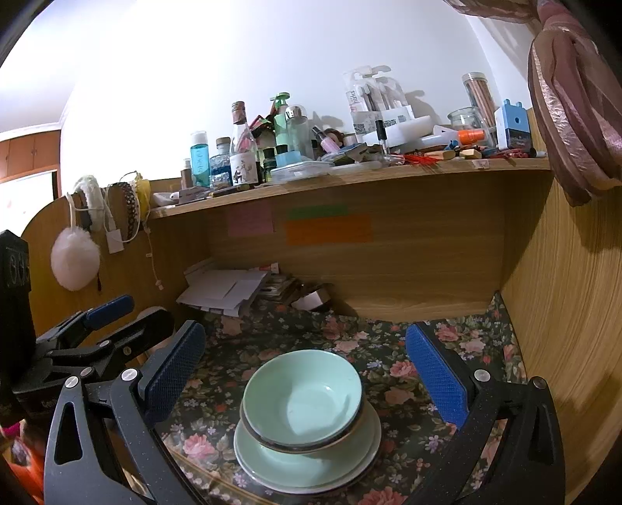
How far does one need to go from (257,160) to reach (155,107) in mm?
669

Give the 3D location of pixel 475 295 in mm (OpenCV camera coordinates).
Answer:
(393, 88, 446)

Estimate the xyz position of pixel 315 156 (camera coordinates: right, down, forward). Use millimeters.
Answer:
(18, -183, 411)

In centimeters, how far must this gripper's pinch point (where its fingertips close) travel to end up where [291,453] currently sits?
17.2

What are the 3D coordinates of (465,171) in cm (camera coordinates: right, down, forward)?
(18.9, -10.1, 22.4)

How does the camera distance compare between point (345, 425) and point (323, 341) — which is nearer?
point (345, 425)

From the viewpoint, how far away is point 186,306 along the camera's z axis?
564 mm

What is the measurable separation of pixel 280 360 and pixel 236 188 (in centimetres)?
26.5

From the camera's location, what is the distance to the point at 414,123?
0.960 ft

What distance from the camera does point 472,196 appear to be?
39.5 centimetres

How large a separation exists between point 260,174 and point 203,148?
21.0 centimetres

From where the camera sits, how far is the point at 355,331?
528mm

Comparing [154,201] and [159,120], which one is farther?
[159,120]

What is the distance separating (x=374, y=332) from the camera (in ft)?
1.710

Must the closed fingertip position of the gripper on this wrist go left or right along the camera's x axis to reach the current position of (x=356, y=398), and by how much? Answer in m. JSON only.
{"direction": "right", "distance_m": 0.057}

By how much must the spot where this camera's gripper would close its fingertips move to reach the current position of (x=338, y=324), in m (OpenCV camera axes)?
(0.073, 0.111, 0.386)

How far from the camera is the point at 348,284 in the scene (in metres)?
0.560

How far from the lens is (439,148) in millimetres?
267

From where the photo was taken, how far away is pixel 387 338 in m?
0.489

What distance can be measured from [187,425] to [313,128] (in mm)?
567

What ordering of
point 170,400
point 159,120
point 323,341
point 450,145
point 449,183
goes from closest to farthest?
1. point 170,400
2. point 450,145
3. point 449,183
4. point 323,341
5. point 159,120

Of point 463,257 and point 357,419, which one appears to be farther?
point 463,257

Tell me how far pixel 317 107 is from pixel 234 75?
281 millimetres

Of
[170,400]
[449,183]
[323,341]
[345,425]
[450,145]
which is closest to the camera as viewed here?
[170,400]

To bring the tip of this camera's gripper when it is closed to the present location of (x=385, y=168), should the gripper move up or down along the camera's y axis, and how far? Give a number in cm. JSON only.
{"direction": "up", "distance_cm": 14.3}

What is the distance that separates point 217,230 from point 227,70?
1.584 ft

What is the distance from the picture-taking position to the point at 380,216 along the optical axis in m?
0.486
